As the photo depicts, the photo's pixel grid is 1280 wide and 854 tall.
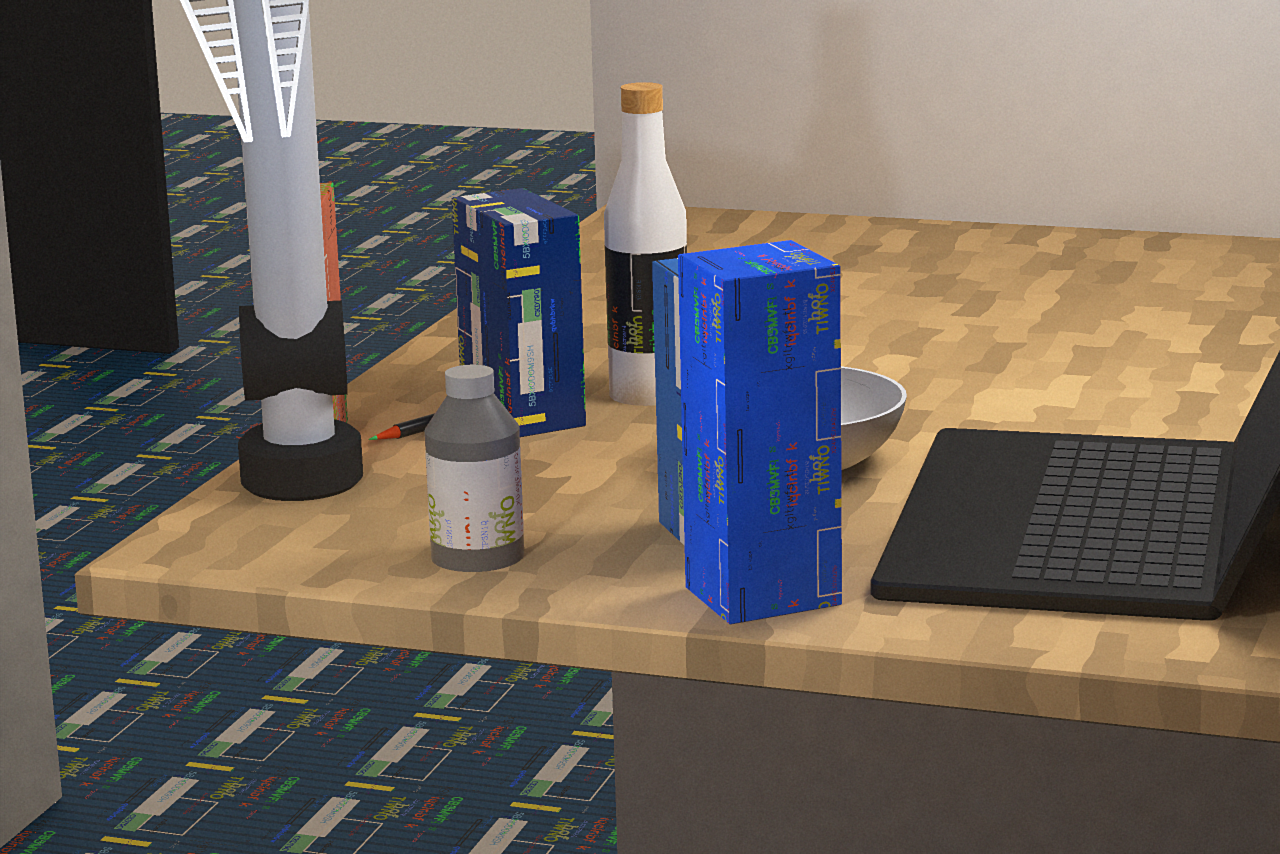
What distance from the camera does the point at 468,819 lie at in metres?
3.170

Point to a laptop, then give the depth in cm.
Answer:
(1086, 519), 180.1 cm

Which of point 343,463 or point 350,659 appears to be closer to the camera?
point 343,463

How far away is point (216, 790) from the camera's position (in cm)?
326.0

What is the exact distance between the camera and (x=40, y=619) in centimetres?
317.0

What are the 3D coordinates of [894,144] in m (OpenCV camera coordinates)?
(0.231, -0.257, 2.600)

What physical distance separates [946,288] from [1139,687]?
2.738 feet

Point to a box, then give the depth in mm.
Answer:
[522, 304], 2003 mm

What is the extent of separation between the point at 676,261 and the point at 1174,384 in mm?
492

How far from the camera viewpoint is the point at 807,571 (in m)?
1.692

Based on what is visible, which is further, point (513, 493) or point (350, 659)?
point (350, 659)

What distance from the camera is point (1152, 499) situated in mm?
1833

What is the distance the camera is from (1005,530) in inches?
70.40

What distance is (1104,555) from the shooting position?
1739 millimetres

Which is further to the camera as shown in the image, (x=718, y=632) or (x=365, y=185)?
(x=365, y=185)

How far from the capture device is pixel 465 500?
5.783 feet

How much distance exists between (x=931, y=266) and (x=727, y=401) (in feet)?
2.772

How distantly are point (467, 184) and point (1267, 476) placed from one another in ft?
14.995

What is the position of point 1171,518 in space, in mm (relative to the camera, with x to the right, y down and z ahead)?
(334, 58, 1798)
